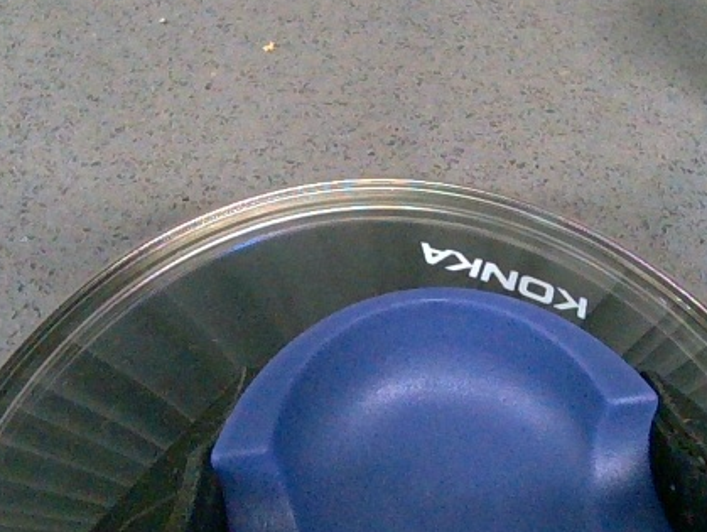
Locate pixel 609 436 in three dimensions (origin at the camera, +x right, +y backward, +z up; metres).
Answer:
(0.032, -0.082, -0.021)

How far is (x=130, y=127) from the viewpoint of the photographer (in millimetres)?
292

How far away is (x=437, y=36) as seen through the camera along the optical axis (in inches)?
13.19

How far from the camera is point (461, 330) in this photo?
0.294 feet

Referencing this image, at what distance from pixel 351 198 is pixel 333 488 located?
8.5cm

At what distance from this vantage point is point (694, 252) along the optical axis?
10.41 inches

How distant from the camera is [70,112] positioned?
29.6 centimetres

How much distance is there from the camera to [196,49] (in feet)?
1.06

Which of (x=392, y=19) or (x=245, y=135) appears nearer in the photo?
(x=245, y=135)

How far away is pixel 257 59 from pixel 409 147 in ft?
0.29

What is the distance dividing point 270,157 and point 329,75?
59 millimetres

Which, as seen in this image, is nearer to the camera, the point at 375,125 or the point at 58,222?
the point at 58,222

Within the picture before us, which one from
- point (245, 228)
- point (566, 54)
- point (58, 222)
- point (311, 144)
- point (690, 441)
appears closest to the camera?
point (690, 441)

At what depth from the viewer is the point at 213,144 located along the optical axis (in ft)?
0.94

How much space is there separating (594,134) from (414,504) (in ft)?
0.84

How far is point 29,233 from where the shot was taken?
25.9cm

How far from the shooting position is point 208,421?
3.31 inches

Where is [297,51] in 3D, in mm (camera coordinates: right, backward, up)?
(-27, -324, 103)

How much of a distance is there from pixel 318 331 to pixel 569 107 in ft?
0.85

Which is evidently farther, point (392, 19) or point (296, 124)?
point (392, 19)

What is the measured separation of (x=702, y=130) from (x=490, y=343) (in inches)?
10.60

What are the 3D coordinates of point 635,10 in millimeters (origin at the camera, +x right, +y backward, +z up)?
(153, -355, 139)

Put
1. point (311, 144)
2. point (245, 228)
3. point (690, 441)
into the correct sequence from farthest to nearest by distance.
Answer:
point (311, 144)
point (245, 228)
point (690, 441)
